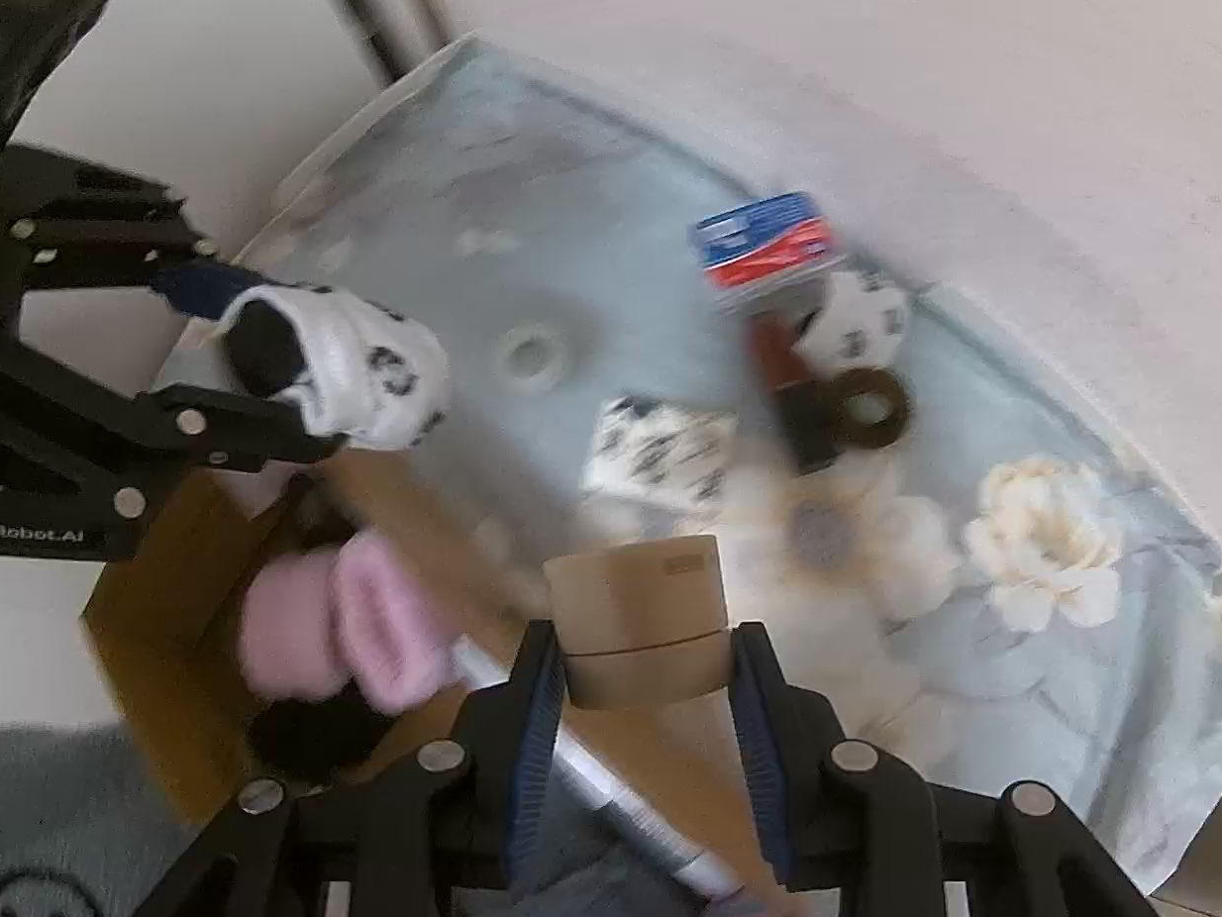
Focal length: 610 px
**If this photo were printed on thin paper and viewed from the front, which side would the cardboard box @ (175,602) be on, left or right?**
Left

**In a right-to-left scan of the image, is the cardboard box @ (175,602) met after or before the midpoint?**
After

